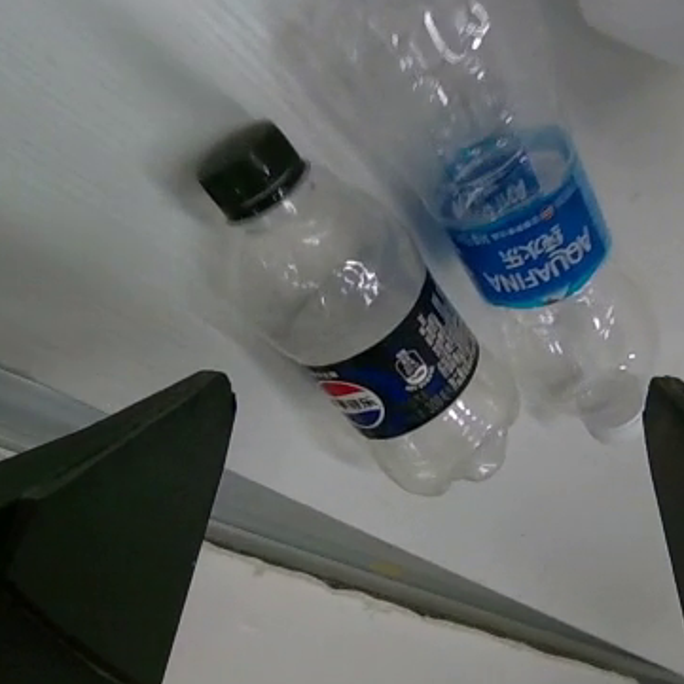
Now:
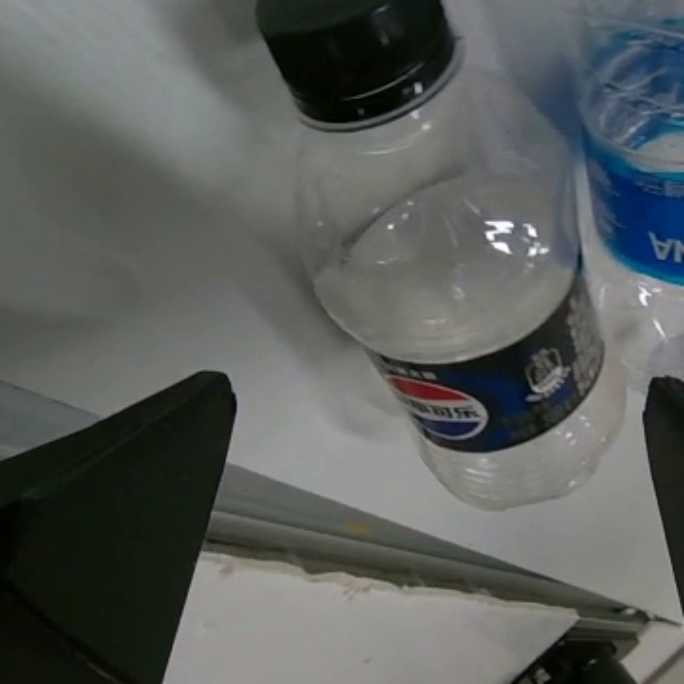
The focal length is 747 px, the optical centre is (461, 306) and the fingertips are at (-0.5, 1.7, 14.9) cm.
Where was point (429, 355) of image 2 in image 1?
[325, 357]
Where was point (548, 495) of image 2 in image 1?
[467, 477]
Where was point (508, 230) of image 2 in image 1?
[350, 267]
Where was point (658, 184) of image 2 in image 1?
[469, 238]
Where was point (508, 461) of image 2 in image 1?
[417, 444]
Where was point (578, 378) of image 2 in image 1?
[447, 375]
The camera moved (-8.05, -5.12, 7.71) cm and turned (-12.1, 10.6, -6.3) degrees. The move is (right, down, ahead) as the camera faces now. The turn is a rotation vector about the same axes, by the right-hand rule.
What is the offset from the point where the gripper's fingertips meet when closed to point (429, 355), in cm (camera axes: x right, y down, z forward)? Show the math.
Same point in image 1: (325, 357)
Lens distortion: small
With the camera's turn undone = (325, 357) rotated by (12.1, -10.6, 6.3) degrees = (177, 172)
Parallax in x = 177 - 429 = -252 px
Pixels from centre = 177 - 461 = -284 px
Depth = (focal length · move right - pixels from centre · move ahead) / parallax = (747 · (-8.05) - (-284) · 7.71) / (-252) = (-6013.35 - (-2189.64)) / (-252) = -3823.71 / (-252) = 15.2 cm
Right of the camera = (x - centre x) · depth / focal length = (429 - 461) · 15.2 / 747 = -0.7 cm
Down from the camera = (y - centre y) · depth / focal length = (355 - 306) · 15.2 / 747 = 1.0 cm
Offset = (right, down, depth) - fingertips = (-0.7, 1.0, 15.2) - (-0.5, 1.7, 14.9) = (-0.2, -0.7, 0.3) cm
Between the fingers? maybe
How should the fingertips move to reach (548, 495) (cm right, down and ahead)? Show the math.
Same point in image 1: (467, 477)
Lens distortion: small
With the camera's turn undone = (467, 477) rotated by (12.1, -10.6, 6.3) degrees = (319, 310)
Parallax in x = 319 - 548 = -229 px
Pixels from centre = 319 - 461 = -142 px
Depth = (focal length · move right - pixels from centre · move ahead) / parallax = (747 · (-8.05) - (-142) · 7.71) / (-229) = (-6013.35 - (-1094.82)) / (-229) = -4918.53 / (-229) = 21.5 cm
Right of the camera = (x - centre x) · depth / focal length = (548 - 461) · 21.5 / 747 = 2.5 cm
Down from the camera = (y - centre y) · depth / focal length = (495 - 306) · 21.5 / 747 = 5.4 cm
Offset = (right, down, depth) - fingertips = (2.5, 5.4, 21.5) - (-0.5, 1.7, 14.9) = (3.0, 3.7, 6.6) cm
Between the fingers? no
